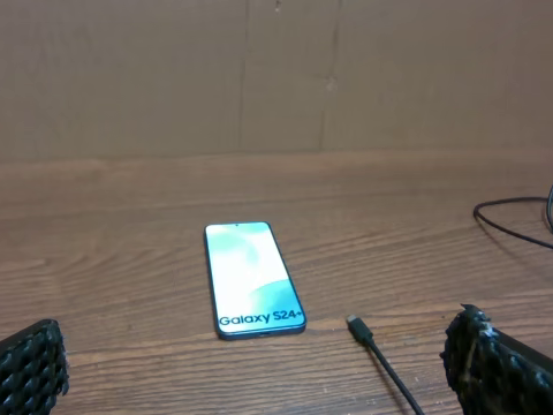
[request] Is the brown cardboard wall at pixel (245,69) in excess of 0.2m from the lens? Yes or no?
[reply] yes
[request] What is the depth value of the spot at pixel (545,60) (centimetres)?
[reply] 71.7cm
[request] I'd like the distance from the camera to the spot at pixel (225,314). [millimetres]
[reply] 309mm
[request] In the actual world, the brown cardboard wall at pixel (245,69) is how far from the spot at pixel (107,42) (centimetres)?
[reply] 19.9cm
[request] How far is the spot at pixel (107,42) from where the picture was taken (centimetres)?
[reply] 49.4cm
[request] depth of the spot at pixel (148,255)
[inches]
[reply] 14.7in
